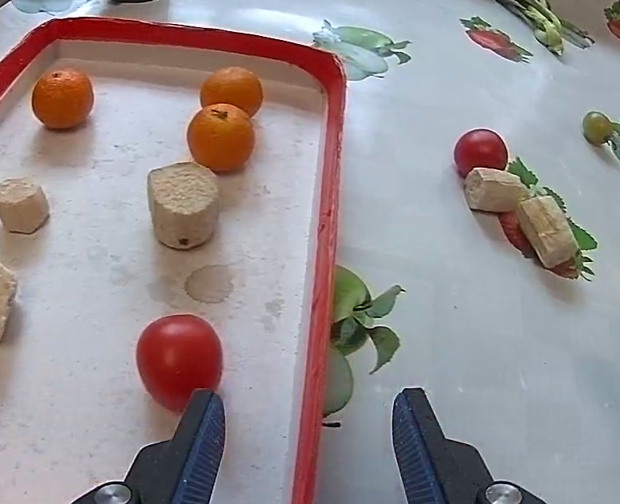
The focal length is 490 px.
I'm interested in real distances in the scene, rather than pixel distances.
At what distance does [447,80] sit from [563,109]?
4.61 inches

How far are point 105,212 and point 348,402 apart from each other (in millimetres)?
141

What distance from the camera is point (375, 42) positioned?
379 millimetres

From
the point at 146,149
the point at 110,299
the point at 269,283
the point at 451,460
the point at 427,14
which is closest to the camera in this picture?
the point at 451,460

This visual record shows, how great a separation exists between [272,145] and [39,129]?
5.40 inches

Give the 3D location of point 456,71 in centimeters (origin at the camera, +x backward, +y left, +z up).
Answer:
(-37.4, -12.0, 14.9)

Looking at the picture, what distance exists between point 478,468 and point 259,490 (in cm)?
10.0

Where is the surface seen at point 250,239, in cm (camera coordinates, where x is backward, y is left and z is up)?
(-22.7, 2.8, 0.6)

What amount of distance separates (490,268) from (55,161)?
23.8 cm

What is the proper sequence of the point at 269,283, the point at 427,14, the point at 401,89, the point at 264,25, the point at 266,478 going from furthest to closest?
1. the point at 427,14
2. the point at 264,25
3. the point at 401,89
4. the point at 269,283
5. the point at 266,478

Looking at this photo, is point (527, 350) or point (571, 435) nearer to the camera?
point (571, 435)

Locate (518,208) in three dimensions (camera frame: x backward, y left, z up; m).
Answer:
(-0.259, -0.117, 0.025)

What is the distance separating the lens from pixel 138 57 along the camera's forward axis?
0.299 m

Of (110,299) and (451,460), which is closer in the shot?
(451,460)

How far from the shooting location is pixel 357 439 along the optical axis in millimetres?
180

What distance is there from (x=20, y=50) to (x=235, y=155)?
0.168 m

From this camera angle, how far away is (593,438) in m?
0.195

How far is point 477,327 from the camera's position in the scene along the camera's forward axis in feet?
0.730

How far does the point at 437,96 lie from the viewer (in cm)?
34.2

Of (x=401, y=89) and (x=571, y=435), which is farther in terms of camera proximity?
(x=401, y=89)

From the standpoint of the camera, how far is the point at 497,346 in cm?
21.8

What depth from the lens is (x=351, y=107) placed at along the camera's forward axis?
0.312 m

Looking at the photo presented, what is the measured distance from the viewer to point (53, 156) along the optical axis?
23.7cm
